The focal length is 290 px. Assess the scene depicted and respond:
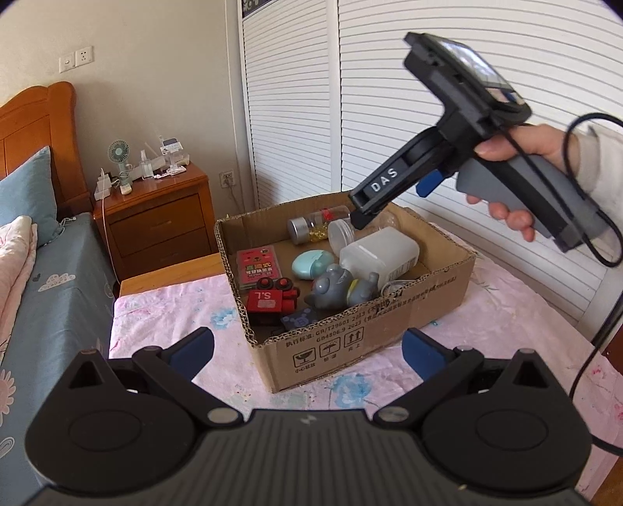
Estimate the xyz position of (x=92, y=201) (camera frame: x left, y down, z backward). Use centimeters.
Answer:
(92.1, -25.7, -96.7)

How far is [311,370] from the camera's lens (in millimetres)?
255

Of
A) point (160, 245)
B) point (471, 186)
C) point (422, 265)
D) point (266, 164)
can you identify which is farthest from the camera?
point (266, 164)

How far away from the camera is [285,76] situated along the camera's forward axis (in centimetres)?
93.4

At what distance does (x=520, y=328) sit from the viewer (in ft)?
0.935

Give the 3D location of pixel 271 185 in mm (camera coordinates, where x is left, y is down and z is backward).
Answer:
(179, -370, -1387)

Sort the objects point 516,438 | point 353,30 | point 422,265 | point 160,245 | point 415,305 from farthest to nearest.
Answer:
1. point 160,245
2. point 353,30
3. point 422,265
4. point 415,305
5. point 516,438

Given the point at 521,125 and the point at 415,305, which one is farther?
the point at 415,305

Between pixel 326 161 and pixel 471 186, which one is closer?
pixel 471 186

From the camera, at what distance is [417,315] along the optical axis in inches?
11.20

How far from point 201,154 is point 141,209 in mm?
558

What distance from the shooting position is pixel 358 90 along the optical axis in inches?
26.07

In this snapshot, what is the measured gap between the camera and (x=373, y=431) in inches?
2.11

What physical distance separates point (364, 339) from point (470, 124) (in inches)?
8.01

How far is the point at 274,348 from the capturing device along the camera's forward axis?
21.6 cm

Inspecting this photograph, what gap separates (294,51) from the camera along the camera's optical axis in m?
0.823

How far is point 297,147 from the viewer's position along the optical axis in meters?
1.063

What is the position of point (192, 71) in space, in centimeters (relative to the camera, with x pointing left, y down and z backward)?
(57.0, -93.3, -111.6)

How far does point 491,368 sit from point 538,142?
14.3 centimetres

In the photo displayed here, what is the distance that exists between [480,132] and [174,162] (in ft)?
4.258

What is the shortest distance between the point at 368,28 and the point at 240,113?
0.978 m

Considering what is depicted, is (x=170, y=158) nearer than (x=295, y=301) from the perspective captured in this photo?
No

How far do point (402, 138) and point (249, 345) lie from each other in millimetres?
601
